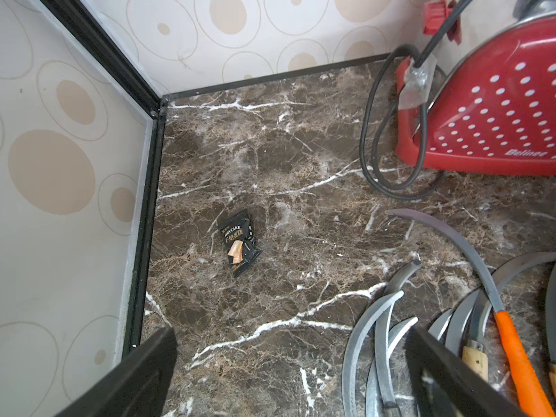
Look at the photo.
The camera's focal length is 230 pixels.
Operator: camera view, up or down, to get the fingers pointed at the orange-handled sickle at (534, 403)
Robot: down
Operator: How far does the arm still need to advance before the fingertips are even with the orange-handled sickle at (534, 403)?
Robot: 6.8 cm
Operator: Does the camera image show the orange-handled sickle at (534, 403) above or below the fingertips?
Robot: below
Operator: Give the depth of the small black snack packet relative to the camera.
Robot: 33.6 cm
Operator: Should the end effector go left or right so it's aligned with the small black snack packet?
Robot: left
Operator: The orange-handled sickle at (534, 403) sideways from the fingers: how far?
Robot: right 25.2 cm
